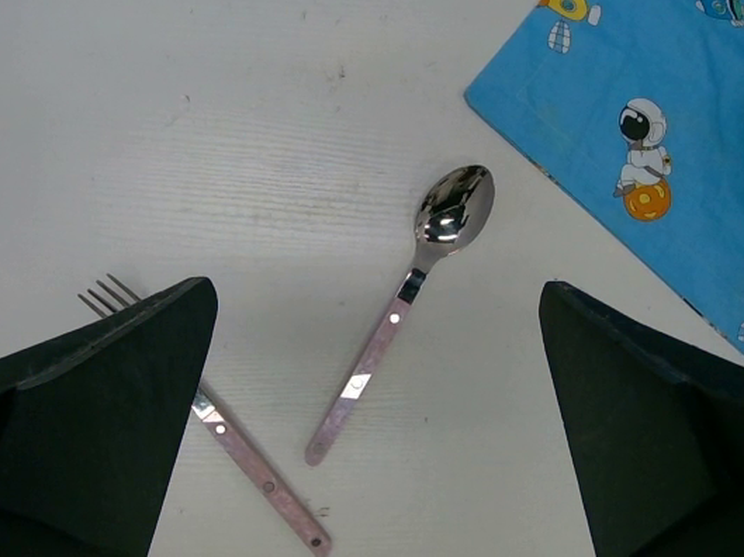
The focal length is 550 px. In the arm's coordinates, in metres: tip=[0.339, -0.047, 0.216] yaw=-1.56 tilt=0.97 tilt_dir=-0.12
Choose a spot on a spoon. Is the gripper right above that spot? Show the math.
Spoon: pixel (454, 211)
Spot straight below the gripper: (330, 278)
Error right in the image ≈ 0.073 m
Error up in the image ≈ 0.041 m
Image right, in the arm's axes = (cos(yaw), sin(yaw)) = (cos(-1.56), sin(-1.56)) = (0.011, -1.000)
Image up, in the arm's axes = (-sin(yaw), cos(yaw)) = (1.000, 0.011)
Move = error right × image right + error up × image up = 0.073 × (0.011, -1.000) + 0.041 × (1.000, 0.011) = (0.042, -0.073) m
Goal = tip + move = (0.339, -0.047) + (0.042, -0.073) = (0.381, -0.120) m
Length of the move = √(0.042² + (-0.073)²) = 0.084 m
Lined up (within 0.02 m)? 0.084 ≥ 0.02, so no
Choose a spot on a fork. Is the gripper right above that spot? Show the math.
Fork: pixel (221, 424)
Spot straight below the gripper: (330, 278)
Error right in the image ≈ -0.065 m
Error up in the image ≈ -0.086 m
Image right, in the arm's axes = (cos(yaw), sin(yaw)) = (cos(-1.56), sin(-1.56)) = (0.011, -1.000)
Image up, in the arm's axes = (-sin(yaw), cos(yaw)) = (1.000, 0.011)
Move = error right × image right + error up × image up = -0.065 × (0.011, -1.000) + (-0.086) × (1.000, 0.011) = (-0.087, 0.064) m
Goal = tip + move = (0.339, -0.047) + (-0.087, 0.064) = (0.252, 0.017) m
Length of the move = √((-0.087)² + 0.064²) = 0.108 m
Lined up (within 0.02 m)? 0.108 ≥ 0.02, so no
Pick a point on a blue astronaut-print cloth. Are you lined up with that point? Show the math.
Blue astronaut-print cloth: pixel (649, 82)
Spot straight below the gripper: (330, 278)
Error right in the image ≈ 0.219 m
Error up in the image ≈ 0.137 m
Image right, in the arm's axes = (cos(yaw), sin(yaw)) = (cos(-1.56), sin(-1.56)) = (0.011, -1.000)
Image up, in the arm's axes = (-sin(yaw), cos(yaw)) = (1.000, 0.011)
Move = error right × image right + error up × image up = 0.219 × (0.011, -1.000) + 0.137 × (1.000, 0.011) = (0.139, -0.217) m
Goal = tip + move = (0.339, -0.047) + (0.139, -0.217) = (0.478, -0.264) m
Length of the move = √(0.139² + (-0.217)²) = 0.258 m
Lined up (within 0.02 m)? 0.258 ≥ 0.02, so no
